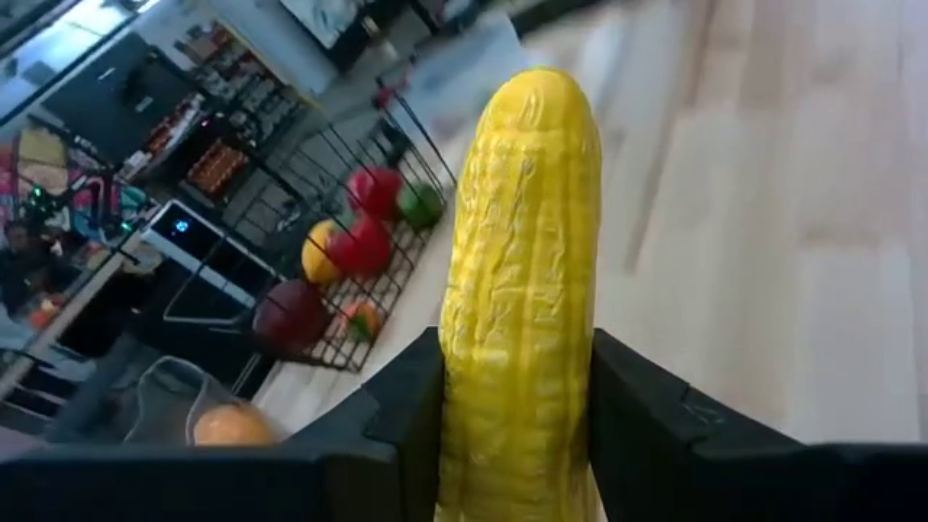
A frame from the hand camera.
### Judging sizes from this photo as if everything were the same distance away, would you overestimate or underestimate the size of the yellow corn cob relative to the red pepper at <358, 248>?
(a) underestimate
(b) overestimate
b

### If the red pepper at <358, 248> were turned to face the yellow corn cob, would it be facing to the right or left in the photo?
(a) left
(b) right
b

### Suppose a pointer is wrongly resting on the yellow corn cob instead of the red pepper at <358, 248>. To fix it, should it slide right or left in the picture?
(a) left
(b) right
a

